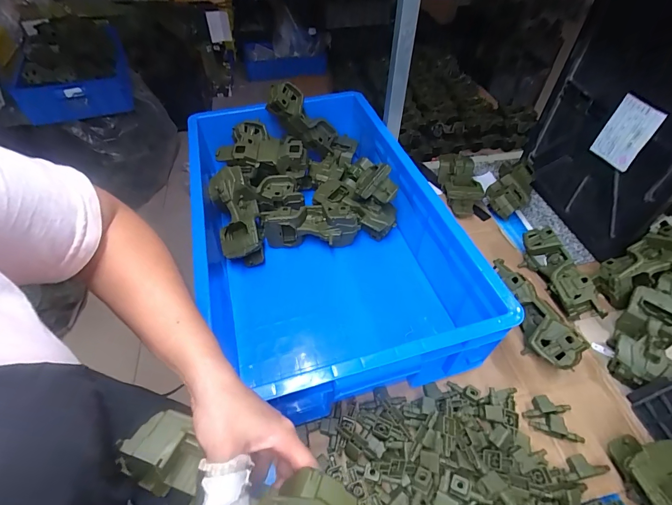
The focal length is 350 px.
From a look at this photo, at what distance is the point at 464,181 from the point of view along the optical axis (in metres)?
0.762

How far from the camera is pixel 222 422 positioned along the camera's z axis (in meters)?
0.245

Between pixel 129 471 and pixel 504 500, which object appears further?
pixel 504 500

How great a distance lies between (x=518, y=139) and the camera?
1.701 m

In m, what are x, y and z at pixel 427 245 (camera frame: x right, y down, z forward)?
(0.162, -0.013, 0.616)

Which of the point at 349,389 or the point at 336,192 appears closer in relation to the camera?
the point at 349,389

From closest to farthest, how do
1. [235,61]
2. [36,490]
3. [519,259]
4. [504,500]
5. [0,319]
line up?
[36,490] < [0,319] < [504,500] < [519,259] < [235,61]

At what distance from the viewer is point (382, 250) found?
700 millimetres

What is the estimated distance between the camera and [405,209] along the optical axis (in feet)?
2.172

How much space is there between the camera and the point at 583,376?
1.752 feet

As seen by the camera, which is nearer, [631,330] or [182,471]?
[182,471]

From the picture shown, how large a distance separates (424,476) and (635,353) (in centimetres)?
36.2

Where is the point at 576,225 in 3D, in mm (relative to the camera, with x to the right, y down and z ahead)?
(501, -56, 724)

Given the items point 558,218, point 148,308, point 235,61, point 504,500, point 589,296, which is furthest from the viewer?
point 235,61

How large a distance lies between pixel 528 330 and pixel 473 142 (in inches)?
55.66

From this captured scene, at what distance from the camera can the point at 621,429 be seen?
478 millimetres

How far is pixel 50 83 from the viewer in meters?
1.388

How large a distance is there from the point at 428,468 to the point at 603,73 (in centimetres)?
71.3

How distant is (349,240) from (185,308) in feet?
1.380

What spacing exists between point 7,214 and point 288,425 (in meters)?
0.238

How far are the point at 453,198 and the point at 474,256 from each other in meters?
0.278

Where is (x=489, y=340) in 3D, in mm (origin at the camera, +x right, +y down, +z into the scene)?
(195, 111, 441)

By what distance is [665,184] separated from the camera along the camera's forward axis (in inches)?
21.31
